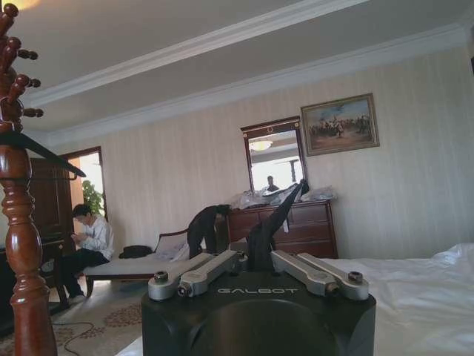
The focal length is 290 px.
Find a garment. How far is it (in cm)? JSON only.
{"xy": [99, 241], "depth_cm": 377.6}
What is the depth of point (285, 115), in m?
3.648
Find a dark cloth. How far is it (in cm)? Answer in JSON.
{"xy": [72, 263], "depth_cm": 351.0}
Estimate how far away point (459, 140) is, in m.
3.017
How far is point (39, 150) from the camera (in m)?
0.837
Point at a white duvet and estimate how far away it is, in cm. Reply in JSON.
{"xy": [424, 296], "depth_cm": 95.1}
